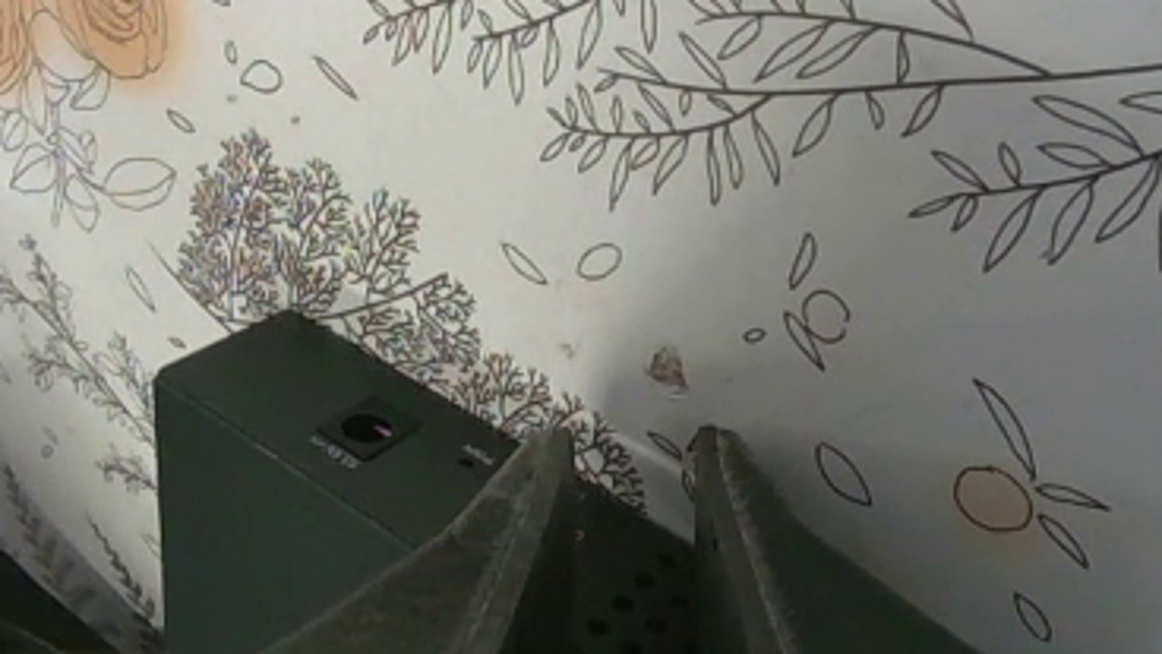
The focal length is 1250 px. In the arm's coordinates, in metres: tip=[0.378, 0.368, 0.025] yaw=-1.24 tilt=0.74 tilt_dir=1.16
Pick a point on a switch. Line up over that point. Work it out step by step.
Switch: at (371, 434)
Where the gripper would land: (667, 433)
Error right in the picture ≈ -0.039 m
Error up in the picture ≈ -0.006 m
Picture right, in the arm's axes = (cos(yaw), sin(yaw)) = (cos(-1.24), sin(-1.24)) = (0.325, -0.946)
Picture up, in the arm's axes = (-sin(yaw), cos(yaw)) = (0.946, 0.325)
Move = error right · picture right + error up · picture up = -0.039 · (0.325, -0.946) + (-0.006) · (0.946, 0.325) = (-0.018, 0.035) m
Goal = tip + move = (0.378, 0.368) + (-0.018, 0.035) = (0.360, 0.403) m
Distance to move = √((-0.018)² + 0.035²) = 0.039 m
Already lined up (within 0.02 m)? 0.039 ≥ 0.02, so no
